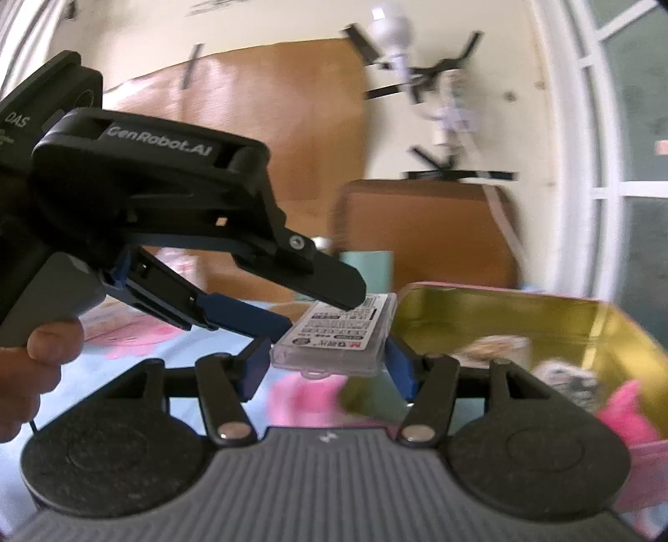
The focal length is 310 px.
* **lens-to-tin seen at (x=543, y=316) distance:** 348 millimetres.
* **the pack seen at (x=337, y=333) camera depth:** 137 millimetres.
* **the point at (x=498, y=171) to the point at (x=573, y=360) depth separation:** 215 millimetres.
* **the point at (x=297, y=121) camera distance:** 542 millimetres.
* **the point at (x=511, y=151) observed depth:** 506 millimetres.
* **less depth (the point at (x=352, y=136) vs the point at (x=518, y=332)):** The point at (x=518, y=332).
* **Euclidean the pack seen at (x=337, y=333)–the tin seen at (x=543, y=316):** 365 millimetres.
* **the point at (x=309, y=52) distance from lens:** 516 millimetres.
